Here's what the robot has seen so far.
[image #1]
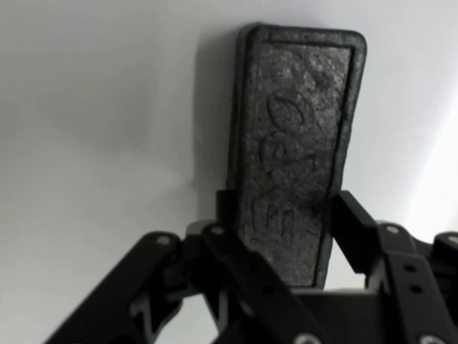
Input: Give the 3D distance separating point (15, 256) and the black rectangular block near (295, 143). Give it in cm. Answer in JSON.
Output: {"value_cm": 16.9}
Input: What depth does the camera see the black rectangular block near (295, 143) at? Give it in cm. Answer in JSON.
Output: {"value_cm": 14.6}
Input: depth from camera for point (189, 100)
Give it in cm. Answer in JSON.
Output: {"value_cm": 17.2}
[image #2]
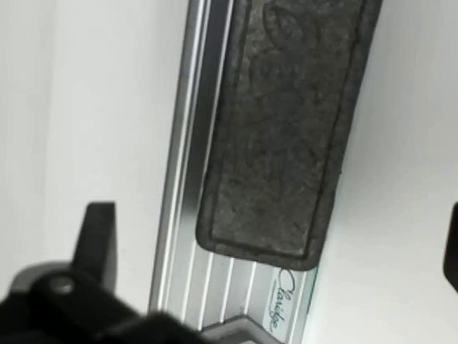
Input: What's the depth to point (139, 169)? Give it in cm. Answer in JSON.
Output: {"value_cm": 38.4}
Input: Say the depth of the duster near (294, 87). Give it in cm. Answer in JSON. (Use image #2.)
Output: {"value_cm": 21.3}
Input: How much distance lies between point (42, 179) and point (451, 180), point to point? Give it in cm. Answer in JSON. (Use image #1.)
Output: {"value_cm": 22.2}
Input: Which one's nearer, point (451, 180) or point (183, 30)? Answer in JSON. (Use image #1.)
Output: {"value": "point (183, 30)"}
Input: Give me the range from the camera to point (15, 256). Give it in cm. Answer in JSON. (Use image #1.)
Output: {"value_cm": 19.7}
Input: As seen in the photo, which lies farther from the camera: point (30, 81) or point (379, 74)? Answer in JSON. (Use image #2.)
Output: {"value": "point (30, 81)"}
